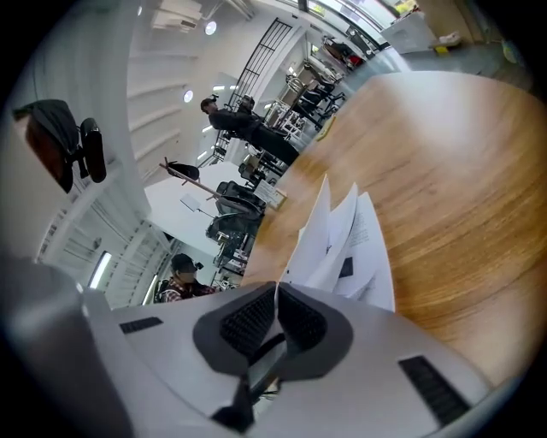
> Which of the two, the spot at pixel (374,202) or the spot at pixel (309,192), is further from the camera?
The spot at pixel (309,192)
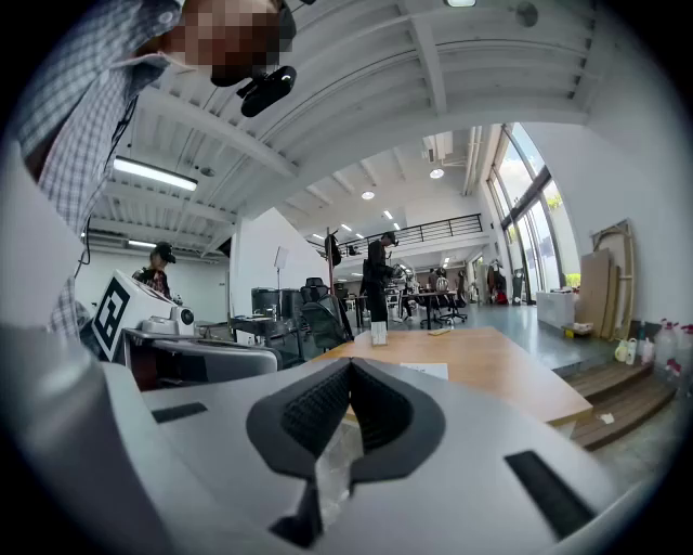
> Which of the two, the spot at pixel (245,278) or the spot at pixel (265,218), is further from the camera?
The spot at pixel (265,218)
